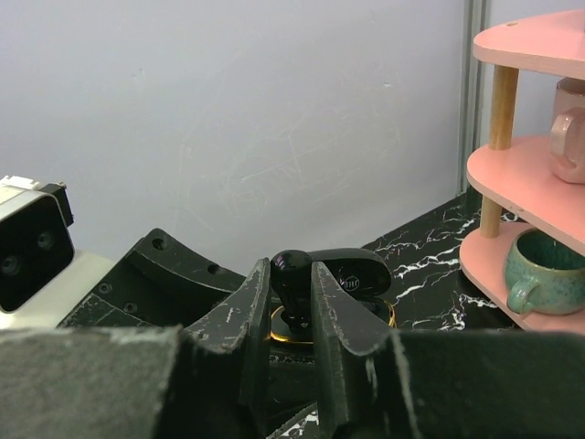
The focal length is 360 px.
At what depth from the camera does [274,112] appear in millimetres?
566

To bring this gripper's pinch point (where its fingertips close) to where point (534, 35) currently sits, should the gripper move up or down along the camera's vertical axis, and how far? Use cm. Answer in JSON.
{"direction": "up", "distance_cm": 22.2}

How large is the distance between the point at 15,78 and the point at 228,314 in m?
0.487

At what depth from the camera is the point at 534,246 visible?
0.497m

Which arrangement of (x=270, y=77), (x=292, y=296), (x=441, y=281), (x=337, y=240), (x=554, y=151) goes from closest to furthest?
(x=292, y=296) < (x=554, y=151) < (x=270, y=77) < (x=441, y=281) < (x=337, y=240)

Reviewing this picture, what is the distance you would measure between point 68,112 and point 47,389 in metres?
0.521

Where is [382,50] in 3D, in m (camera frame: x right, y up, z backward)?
(0.145, 0.290, -0.598)

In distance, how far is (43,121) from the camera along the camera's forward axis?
442 mm

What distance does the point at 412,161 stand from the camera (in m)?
0.734

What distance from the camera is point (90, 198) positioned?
50.5 cm

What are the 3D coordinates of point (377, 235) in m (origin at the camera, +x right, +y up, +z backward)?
(0.176, -0.026, -0.778)

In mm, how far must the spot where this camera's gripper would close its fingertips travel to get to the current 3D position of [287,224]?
521

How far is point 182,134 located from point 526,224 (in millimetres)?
596

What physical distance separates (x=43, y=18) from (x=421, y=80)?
57.9 centimetres

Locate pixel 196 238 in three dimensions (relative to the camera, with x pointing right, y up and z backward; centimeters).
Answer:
(-16.7, -2.5, -60.3)

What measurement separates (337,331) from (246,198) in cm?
54.5

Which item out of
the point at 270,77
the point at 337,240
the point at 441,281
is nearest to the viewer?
the point at 270,77

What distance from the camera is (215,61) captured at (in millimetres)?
498

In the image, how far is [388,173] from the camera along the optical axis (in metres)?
0.721

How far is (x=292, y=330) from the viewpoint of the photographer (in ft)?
0.502

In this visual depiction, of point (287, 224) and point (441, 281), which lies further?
point (287, 224)

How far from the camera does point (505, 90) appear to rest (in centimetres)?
47.1

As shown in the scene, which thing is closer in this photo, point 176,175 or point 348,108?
point 176,175

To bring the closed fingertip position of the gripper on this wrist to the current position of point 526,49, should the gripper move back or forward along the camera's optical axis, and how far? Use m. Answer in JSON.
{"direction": "forward", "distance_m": 0.202}

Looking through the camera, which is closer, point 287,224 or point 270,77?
point 270,77

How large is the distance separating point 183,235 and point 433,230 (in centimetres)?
47.4

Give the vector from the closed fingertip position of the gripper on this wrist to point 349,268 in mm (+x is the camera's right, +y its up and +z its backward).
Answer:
(25, 0, -5)
